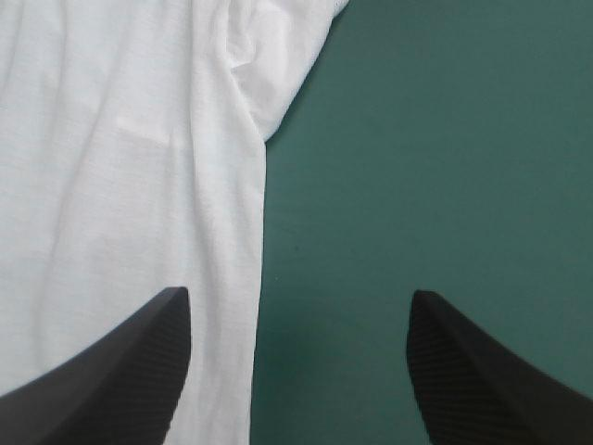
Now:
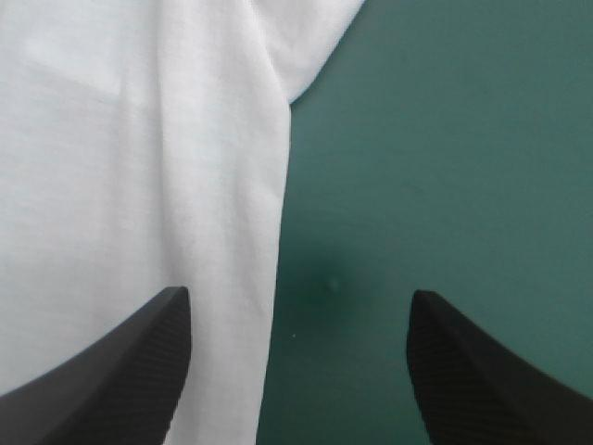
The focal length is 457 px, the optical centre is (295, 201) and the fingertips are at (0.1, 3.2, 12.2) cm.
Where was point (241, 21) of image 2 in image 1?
[234, 99]
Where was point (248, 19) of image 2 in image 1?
[238, 97]
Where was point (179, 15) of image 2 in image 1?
[201, 98]
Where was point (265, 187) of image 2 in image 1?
[253, 188]
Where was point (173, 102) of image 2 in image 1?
[199, 144]
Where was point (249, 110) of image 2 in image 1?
[241, 145]
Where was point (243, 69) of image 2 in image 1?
[237, 123]
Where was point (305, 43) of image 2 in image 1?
[270, 107]
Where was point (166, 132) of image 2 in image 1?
[196, 160]
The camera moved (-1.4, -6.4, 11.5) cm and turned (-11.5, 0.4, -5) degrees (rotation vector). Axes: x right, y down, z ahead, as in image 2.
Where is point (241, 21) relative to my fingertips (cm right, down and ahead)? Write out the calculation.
Match in image 1: (234, 99)
Lens distortion: small
With the camera's turn undone = (234, 99) rotated by (11.5, -0.4, 5) degrees = (240, -9)
Parallax in y = -9 − 21 = -30 px
Pixels from centre = -9 − 201 = -210 px
Depth = (focal length × move down − pixels from centre × move ahead) / parallax = (457 × (-6.4) − (-210) × 11.5) / (-30) = (-2924.8 − (-2415)) / (-30) = -509.8 / (-30) = 17.0 cm
Right of the camera = (x − centre x) × depth / focal length = (241 − 295) × 17.0 / 457 = -2.0 cm
Down from the camera = (y − centre y) × depth / focal length = (21 − 201) × 17.0 / 457 = -6.7 cm
From the fingertips = (right, down, depth) − fingertips = (-2.0, -6.7, 17.0) − (0.1, 3.2, 12.2) = (-2.1, -9.9, 4.8) cm
Between the fingers? no
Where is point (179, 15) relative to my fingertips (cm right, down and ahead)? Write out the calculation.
Match in image 1: (201, 98)
Lens distortion: small
With the camera's turn undone = (201, 98) rotated by (11.5, -0.4, 5) degrees = (205, -13)
Parallax in y = -13 − 15 = -28 px
Pixels from centre = -13 − 201 = -214 px
Depth = (focal length × move down − pixels from centre × move ahead) / parallax = (457 × (-6.4) − (-214) × 11.5) / (-28) = (-2924.8 − (-2461)) / (-28) = -463.8 / (-28) = 16.6 cm
Right of the camera = (x − centre x) × depth / focal length = (179 − 295) × 16.6 / 457 = -4.2 cm
Down from the camera = (y − centre y) × depth / focal length = (15 − 201) × 16.6 / 457 = -6.8 cm
From the fingertips = (right, down, depth) − fingertips = (-4.2, -6.8, 16.6) − (0.1, 3.2, 12.2) = (-4.3, -10.0, 4.4) cm
Between the fingers? no
